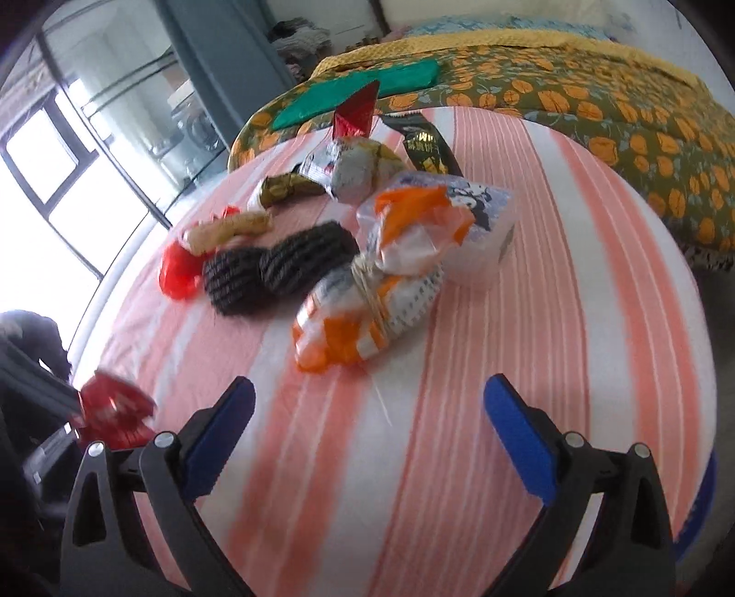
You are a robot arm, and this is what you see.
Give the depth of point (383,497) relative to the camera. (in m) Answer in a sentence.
Point (383,497) is at a depth of 0.105 m.

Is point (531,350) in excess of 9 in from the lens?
no

